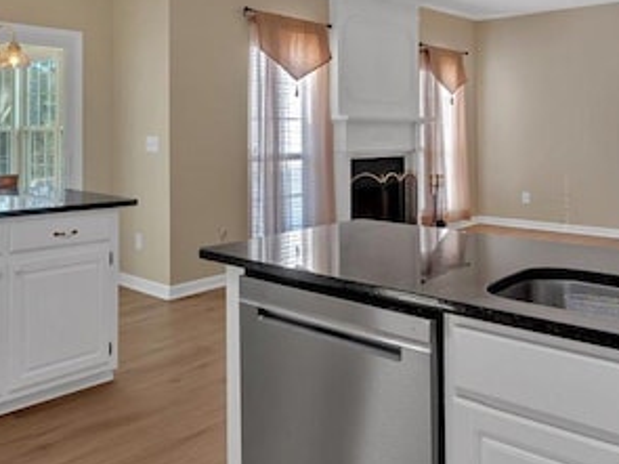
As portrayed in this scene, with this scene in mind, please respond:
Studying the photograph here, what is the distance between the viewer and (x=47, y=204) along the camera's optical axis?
2.70 m

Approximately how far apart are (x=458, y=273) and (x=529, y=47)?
7.27 metres

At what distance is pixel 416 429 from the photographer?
4.98 ft

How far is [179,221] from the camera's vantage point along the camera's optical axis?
189 inches

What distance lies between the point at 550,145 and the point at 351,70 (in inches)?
123

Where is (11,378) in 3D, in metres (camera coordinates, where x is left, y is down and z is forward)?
(1.29, 0.63, 2.67)

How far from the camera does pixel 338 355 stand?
5.30 feet

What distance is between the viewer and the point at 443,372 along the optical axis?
4.89ft

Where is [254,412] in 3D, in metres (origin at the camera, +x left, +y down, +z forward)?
(0.16, 0.49, 1.83)

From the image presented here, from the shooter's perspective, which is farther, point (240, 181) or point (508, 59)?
point (508, 59)

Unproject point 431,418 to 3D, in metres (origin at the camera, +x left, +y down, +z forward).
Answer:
(-0.25, 0.40, 1.50)

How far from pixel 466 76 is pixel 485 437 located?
7515 mm

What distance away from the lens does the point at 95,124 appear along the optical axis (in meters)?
4.93

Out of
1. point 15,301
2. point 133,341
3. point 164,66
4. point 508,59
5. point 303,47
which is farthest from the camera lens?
point 508,59

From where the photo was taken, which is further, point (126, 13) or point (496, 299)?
point (126, 13)

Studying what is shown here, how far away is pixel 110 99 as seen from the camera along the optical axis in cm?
501

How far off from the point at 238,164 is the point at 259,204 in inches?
15.6

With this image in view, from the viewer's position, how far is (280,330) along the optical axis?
5.68ft

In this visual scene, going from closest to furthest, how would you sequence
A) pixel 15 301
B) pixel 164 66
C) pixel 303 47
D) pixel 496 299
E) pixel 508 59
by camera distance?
1. pixel 496 299
2. pixel 15 301
3. pixel 164 66
4. pixel 303 47
5. pixel 508 59

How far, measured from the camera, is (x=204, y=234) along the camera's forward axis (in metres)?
5.03

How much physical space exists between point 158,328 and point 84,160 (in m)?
1.67

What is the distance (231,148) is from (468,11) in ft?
14.3

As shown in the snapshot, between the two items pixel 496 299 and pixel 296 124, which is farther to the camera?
pixel 296 124
